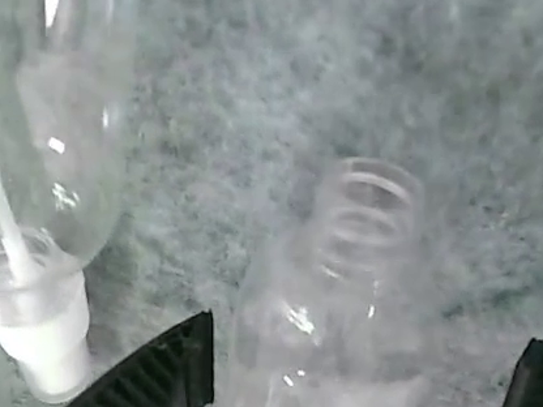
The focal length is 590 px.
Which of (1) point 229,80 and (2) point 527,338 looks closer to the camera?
(1) point 229,80

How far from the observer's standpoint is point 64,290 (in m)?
0.133

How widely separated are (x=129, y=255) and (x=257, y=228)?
0.112 feet

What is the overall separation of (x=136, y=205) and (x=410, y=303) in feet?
0.226

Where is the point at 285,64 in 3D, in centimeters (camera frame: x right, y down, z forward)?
(0.3, -2.6, 11.2)

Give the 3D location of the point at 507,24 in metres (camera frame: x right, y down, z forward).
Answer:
(0.040, -0.030, 0.102)

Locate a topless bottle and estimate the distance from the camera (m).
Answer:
[330, 305], 0.137 m

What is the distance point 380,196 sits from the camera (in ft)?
0.409

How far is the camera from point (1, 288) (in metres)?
0.130

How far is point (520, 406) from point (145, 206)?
0.286 feet

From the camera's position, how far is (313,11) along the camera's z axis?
106 millimetres

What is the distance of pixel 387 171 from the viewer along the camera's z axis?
121 millimetres

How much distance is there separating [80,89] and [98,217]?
3.2 centimetres

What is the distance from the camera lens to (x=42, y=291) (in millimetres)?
131

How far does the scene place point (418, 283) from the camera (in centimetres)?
13.6

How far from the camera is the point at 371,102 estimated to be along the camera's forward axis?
0.114 meters

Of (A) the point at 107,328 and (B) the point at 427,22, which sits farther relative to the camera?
(A) the point at 107,328
